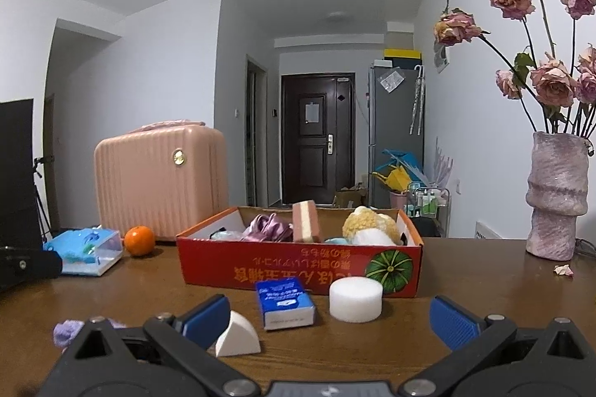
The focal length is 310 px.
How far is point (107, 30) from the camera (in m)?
2.207
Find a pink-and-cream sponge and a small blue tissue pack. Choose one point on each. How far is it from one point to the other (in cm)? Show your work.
Pink-and-cream sponge: pixel (306, 221), depth ≈ 39.7 cm
Small blue tissue pack: pixel (286, 303), depth ≈ 31.3 cm
Difference across the image ≈ 8.8 cm
Depth difference = 39.7 − 31.3 = 8.4 cm
Straight-line distance = √(difference across the image² + depth difference²) = √(8.8² + 8.4²) = 12.2 cm
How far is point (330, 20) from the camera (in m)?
3.467
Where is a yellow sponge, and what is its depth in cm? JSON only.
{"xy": [370, 221], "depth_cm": 43.4}
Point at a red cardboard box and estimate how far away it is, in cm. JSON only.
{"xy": [297, 270], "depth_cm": 38.0}
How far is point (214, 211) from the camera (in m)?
0.600
